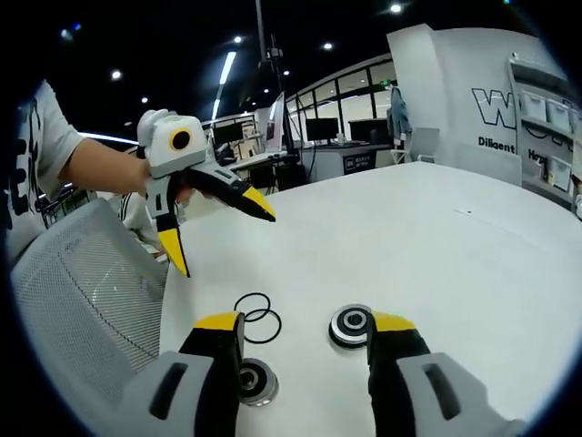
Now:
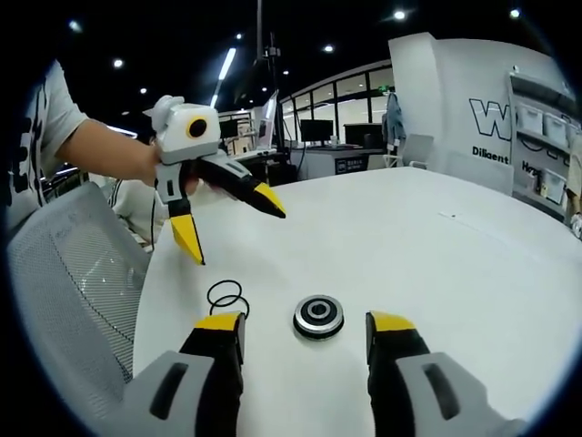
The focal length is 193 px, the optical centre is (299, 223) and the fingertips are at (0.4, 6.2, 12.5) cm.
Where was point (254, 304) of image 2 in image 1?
[282, 316]
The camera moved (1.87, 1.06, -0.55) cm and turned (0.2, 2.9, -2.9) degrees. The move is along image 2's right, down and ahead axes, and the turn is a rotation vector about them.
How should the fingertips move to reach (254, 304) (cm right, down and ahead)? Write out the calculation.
In image 1: (282, 316)
Lens distortion: too large to triangulate
Estimated depth ≈ 18.4 cm
Right of the camera ≈ -4.7 cm
Down from the camera ≈ 8.5 cm
From the fingertips = (right, down, depth) − fingertips = (-4.7, 8.5, 18.4) − (0.4, 6.2, 12.5) = (-5.1, 2.3, 5.9) cm
Is that point where the fingertips would close? no
